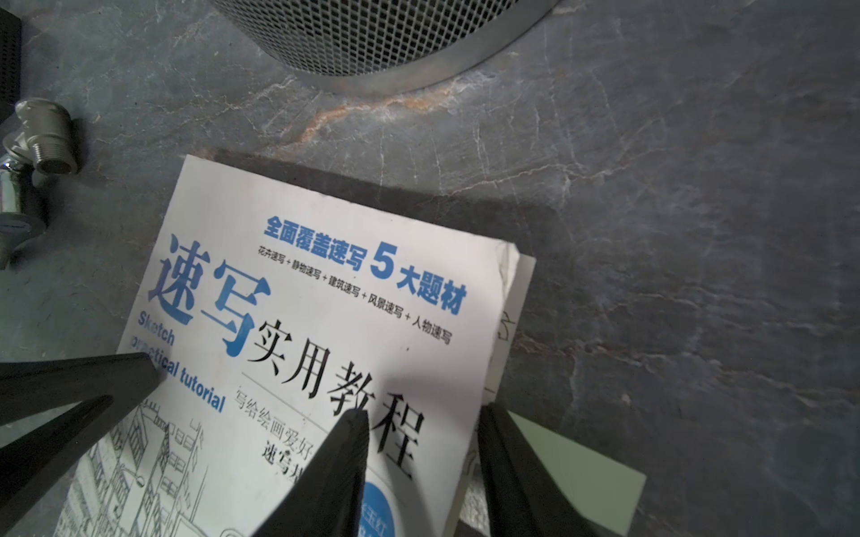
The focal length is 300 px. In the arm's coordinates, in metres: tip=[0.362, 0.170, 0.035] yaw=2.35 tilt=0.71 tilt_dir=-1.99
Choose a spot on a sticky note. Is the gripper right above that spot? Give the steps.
Sticky note: pixel (581, 469)
Where the gripper would land: (427, 430)
Error right in the picture: about 0.047 m
Error up in the picture: about -0.013 m
Picture right, in the arm's axes = (cos(yaw), sin(yaw)) = (cos(2.35), sin(2.35)) = (-0.703, 0.711)
Picture up, in the arm's axes = (-sin(yaw), cos(yaw)) = (-0.711, -0.703)
Move = error right * picture right + error up * picture up = 0.047 * (-0.703, 0.711) + (-0.013) * (-0.711, -0.703) = (-0.024, 0.043) m
Target = tip + move = (0.362, 0.170) + (-0.024, 0.043) = (0.338, 0.213) m
Distance to move = sqrt((-0.024)^2 + 0.043^2) = 0.049 m
Lined up (within 0.02 m)? 0.049 >= 0.02, so no
